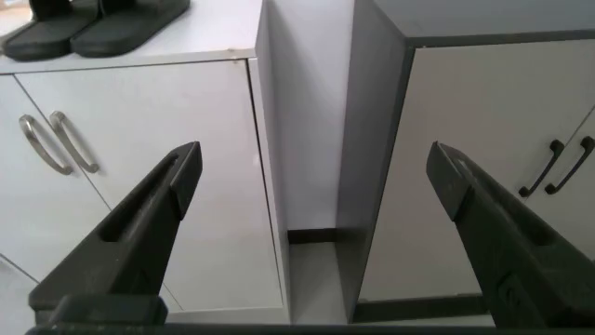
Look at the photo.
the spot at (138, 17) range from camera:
0.465 m
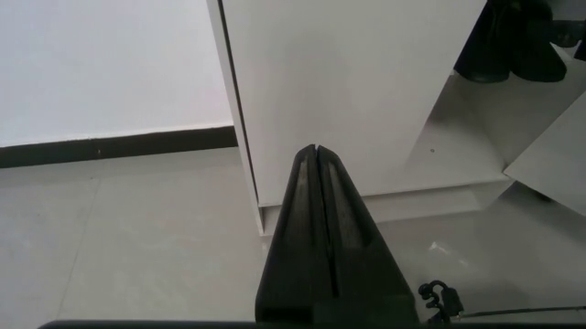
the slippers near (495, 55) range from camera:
0.327 m
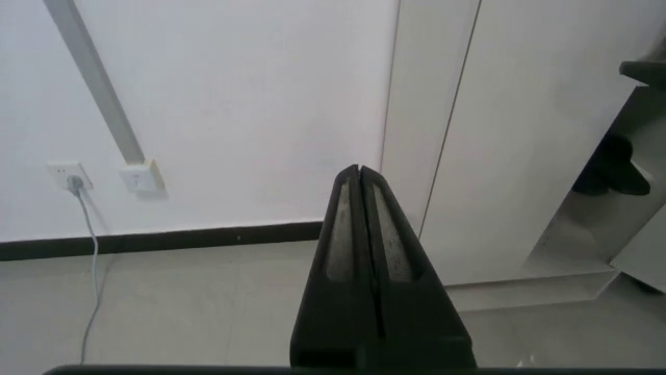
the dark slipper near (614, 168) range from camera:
0.542 m
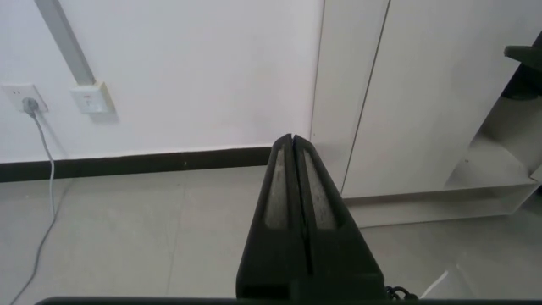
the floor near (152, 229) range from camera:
0.580 m
